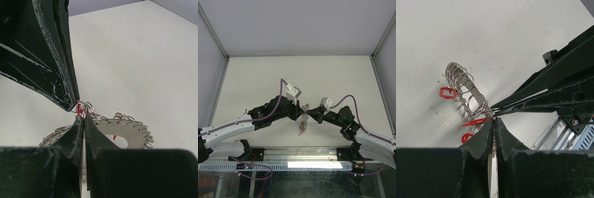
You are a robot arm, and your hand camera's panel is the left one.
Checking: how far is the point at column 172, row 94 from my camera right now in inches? 15.4 inches
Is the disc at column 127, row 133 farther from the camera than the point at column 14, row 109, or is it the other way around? the point at column 14, row 109
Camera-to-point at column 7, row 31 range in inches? 4.4 inches
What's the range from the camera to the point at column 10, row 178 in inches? 1.1 inches
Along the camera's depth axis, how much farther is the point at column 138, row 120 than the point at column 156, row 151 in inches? 12.1 inches
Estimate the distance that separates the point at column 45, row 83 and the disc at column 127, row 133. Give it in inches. 4.0 inches
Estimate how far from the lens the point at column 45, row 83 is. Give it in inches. 5.2 inches
